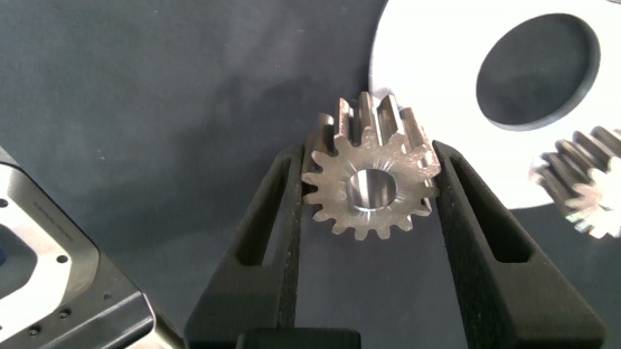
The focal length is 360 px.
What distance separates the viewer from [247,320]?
6.8 centimetres

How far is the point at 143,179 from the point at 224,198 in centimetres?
4.5

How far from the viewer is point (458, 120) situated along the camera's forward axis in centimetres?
15.7

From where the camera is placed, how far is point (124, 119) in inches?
7.29

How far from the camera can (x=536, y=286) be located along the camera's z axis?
2.67 inches

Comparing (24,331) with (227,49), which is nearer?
(227,49)

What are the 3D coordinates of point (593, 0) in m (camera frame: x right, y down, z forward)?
(0.105, -0.065, 0.127)

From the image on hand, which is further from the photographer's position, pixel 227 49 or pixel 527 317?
pixel 227 49

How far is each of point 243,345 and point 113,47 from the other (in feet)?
0.510

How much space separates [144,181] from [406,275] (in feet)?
0.537

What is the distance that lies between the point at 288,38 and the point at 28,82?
0.127 metres

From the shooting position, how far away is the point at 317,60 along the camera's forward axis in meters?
0.159

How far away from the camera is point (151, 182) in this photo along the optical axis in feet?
0.672

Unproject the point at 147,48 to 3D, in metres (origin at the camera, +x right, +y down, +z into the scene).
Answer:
(-0.072, -0.056, 0.165)

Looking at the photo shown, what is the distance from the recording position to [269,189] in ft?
0.327

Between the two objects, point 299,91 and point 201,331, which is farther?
point 299,91

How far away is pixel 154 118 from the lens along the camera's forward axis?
0.601 feet
